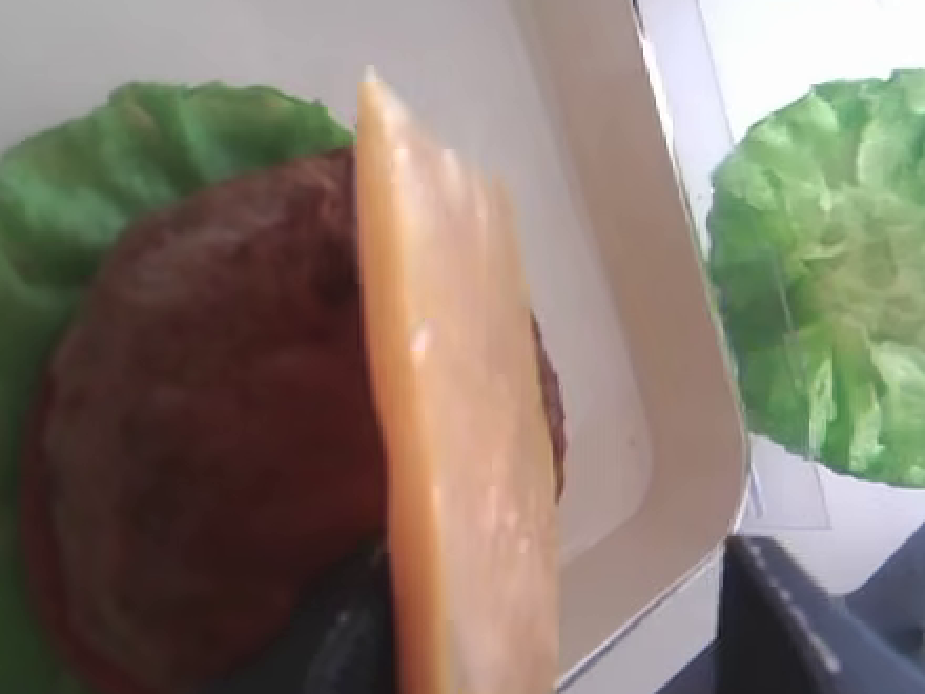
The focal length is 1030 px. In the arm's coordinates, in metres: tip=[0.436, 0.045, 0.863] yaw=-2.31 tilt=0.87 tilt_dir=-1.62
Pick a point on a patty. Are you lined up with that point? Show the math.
Patty: at (204, 491)
Where the gripper would land if lowered vertically: (221, 543)
Error right in the picture ≈ -0.024 m
Error up in the picture ≈ 0.010 m
Picture right, in the arm's axes = (cos(yaw), sin(yaw)) = (cos(-2.31), sin(-2.31)) = (-0.674, -0.739)
Picture up, in the arm's axes = (-sin(yaw), cos(yaw)) = (0.739, -0.674)
Move = error right * picture right + error up * picture up = -0.024 * (-0.674, -0.739) + 0.010 * (0.739, -0.674) = (0.024, 0.011) m
Target = tip + move = (0.436, 0.045) + (0.024, 0.011) = (0.460, 0.056) m
Length of the move = sqrt(0.024^2 + 0.011^2) = 0.026 m
Lined up (within 0.02 m)? 0.026 >= 0.02, so no
